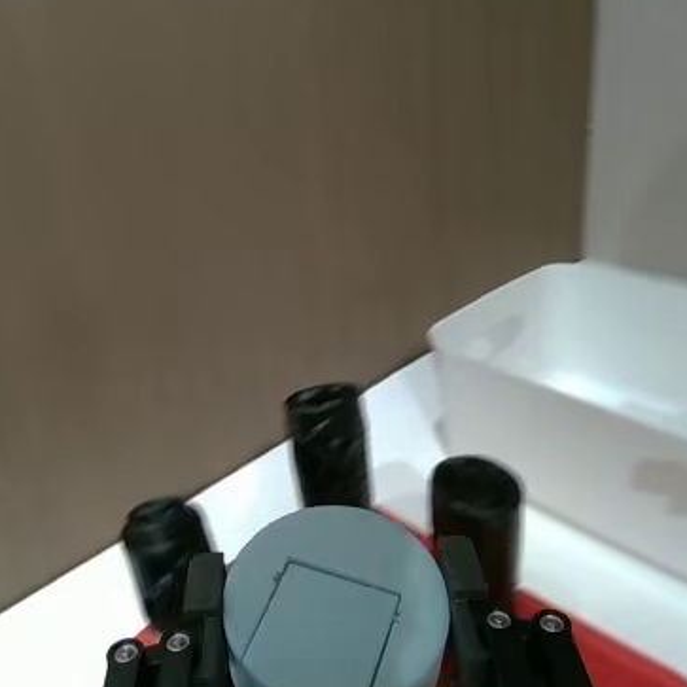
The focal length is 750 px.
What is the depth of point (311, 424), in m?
0.415
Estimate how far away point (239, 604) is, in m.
0.167
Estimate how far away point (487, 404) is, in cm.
56.0
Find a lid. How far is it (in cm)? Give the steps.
Pixel: (324, 621)
Opposite edges: (226, 630), (448, 605)
Span in pixels = sqrt((448 - 226)**2 + (630 - 605)**2) = 223 px
Actual span ~ 4.9 cm
Distance from the camera = focal length * actual span / span in pixels = 750 * 4.9 / 223 = 16.5 cm
